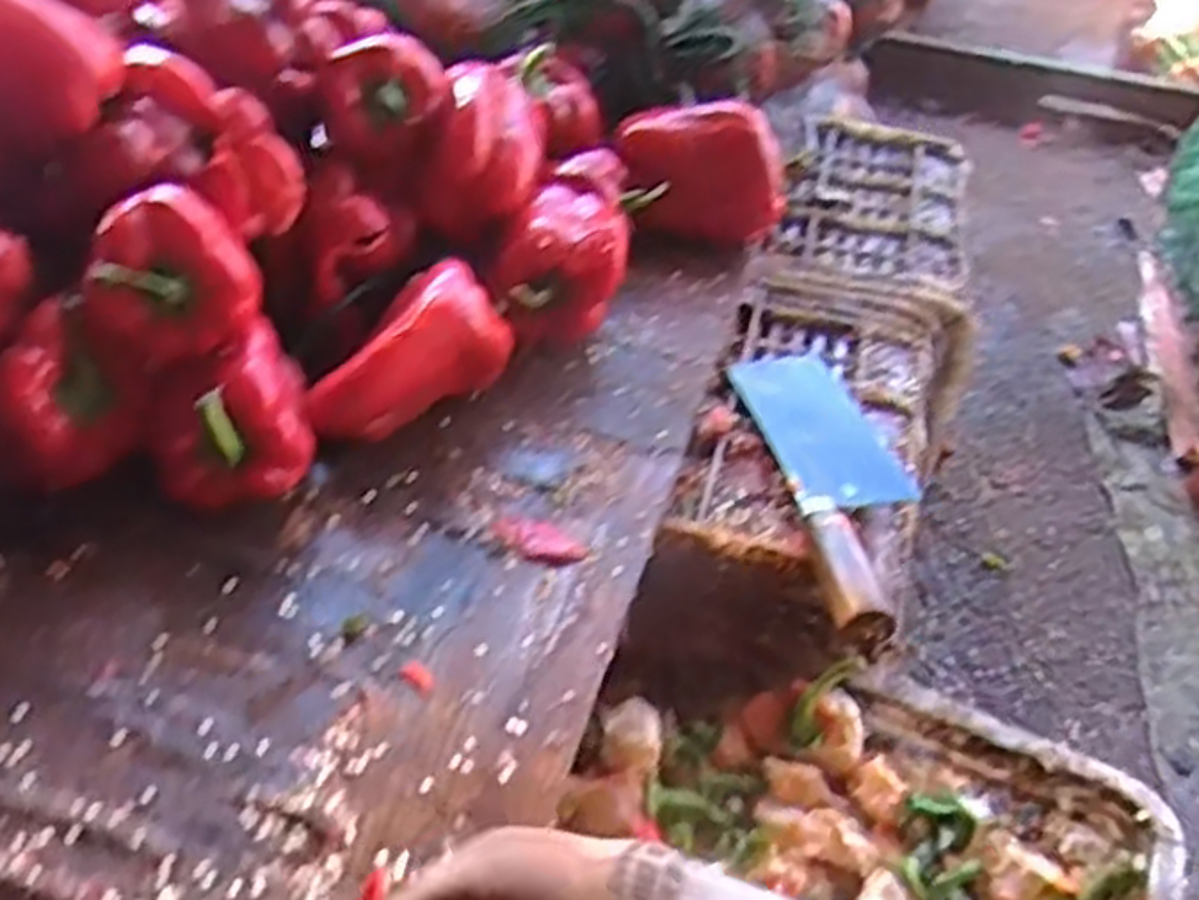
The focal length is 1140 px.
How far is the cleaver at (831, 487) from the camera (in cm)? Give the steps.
Opposite edges: (766, 357), (889, 639)
Actual size ≈ 18.9 cm
Apparent size = √((889 - 766)² + (639 - 357)²) = 308 px
Depth = focal length · actual size / apparent size = 1140 · 18.9 / 308 = 70.0 cm
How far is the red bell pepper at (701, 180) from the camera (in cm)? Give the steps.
Opposite edges: (616, 152), (781, 152)
Actual size ≈ 12.3 cm
Apparent size = 781 - 616 = 165 px
Depth = focal length · actual size / apparent size = 1140 · 12.3 / 165 = 85.0 cm
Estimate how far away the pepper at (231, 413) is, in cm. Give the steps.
Opposite edges: (260, 317), (260, 499)
Actual size ≈ 9.9 cm
Apparent size = 499 - 317 = 182 px
Depth = focal length · actual size / apparent size = 1140 · 9.9 / 182 = 62.0 cm
